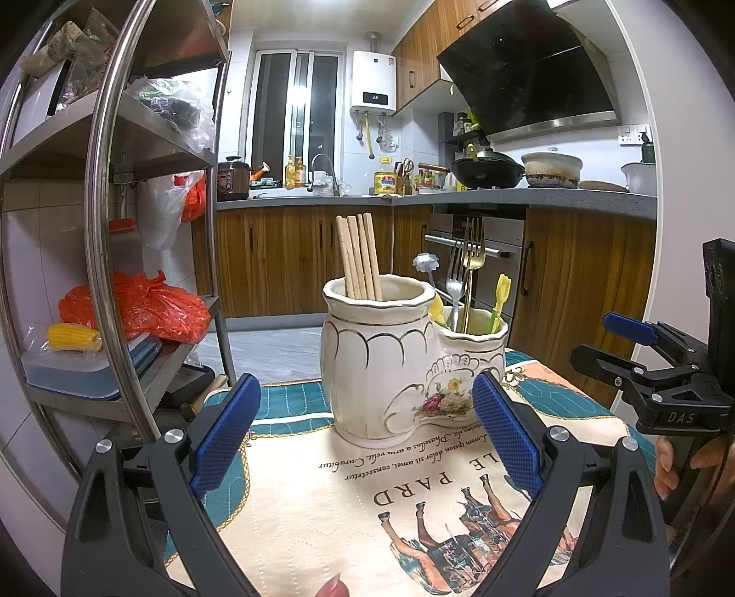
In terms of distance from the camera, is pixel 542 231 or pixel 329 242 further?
pixel 329 242

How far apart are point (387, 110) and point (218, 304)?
1.866 metres

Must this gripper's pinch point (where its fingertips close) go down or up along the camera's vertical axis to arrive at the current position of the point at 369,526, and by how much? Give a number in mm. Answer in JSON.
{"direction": "down", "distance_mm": 112}

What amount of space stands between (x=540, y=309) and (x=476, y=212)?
429 millimetres

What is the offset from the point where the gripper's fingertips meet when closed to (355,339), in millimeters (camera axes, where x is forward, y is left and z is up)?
(55, 5, 10)

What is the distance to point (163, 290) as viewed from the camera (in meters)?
0.504

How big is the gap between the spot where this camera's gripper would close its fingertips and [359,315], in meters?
0.057

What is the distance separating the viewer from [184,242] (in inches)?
49.70

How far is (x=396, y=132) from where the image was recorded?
193.1 centimetres

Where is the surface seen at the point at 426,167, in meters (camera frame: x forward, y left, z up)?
(1.339, -0.329, 0.703)

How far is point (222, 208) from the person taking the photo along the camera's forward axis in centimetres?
136.2

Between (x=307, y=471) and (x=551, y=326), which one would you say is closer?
(x=307, y=471)

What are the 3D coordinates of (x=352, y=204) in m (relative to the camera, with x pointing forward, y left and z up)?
(1.536, 0.065, 0.552)

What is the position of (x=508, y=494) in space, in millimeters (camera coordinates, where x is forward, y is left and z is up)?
(155, -109, -145)

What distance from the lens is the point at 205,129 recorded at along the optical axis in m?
0.460

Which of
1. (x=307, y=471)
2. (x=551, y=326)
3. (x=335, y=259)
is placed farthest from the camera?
(x=335, y=259)

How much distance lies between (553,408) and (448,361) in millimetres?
163

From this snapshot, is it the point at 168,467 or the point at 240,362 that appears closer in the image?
the point at 168,467

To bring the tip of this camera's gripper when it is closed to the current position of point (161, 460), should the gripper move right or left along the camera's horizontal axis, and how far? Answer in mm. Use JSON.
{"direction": "left", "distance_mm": 55}

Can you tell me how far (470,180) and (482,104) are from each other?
54.5 cm

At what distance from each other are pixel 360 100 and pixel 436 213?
4.137ft

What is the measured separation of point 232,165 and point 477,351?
170.9 centimetres

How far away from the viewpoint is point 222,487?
0.516 feet

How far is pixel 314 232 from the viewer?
1.544 meters

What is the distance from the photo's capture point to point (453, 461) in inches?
7.77

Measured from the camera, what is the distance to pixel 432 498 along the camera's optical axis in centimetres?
16.2

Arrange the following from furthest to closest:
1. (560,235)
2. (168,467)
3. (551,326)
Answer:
(551,326) > (560,235) > (168,467)
